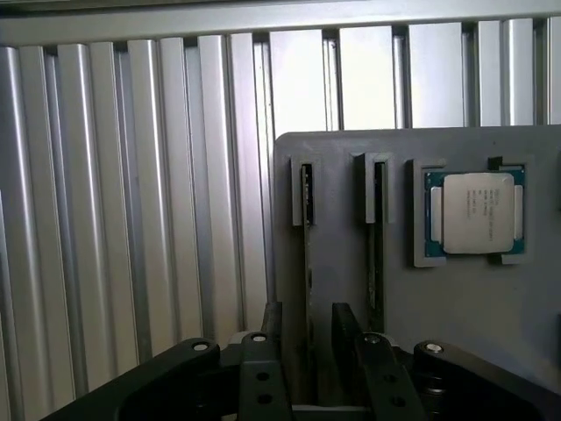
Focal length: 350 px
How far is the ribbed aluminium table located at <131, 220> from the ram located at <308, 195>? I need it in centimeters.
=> approx 11 cm
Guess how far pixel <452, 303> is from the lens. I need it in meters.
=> The depth is 0.20 m.
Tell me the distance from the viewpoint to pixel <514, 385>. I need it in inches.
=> It's 3 in away.
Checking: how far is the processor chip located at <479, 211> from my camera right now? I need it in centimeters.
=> Roughly 18 cm.
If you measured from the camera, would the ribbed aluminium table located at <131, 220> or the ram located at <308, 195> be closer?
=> The ram, it seems.
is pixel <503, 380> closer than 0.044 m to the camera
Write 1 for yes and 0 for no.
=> 0
